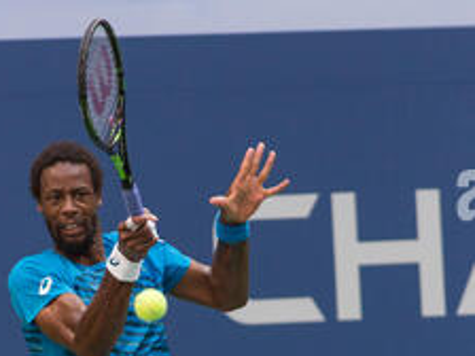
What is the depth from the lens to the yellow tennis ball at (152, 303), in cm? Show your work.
Edges: (150, 288), (150, 323)
Real size parallel to the image plane ≈ 8.5 cm
Size in the image = 323 − 288 = 35 px
Focal length ≈ 4300 px
Distance from the camera = focal length × real size ÷ size in the image = 4300 × 8.5 ÷ 35 = 1044.3 cm
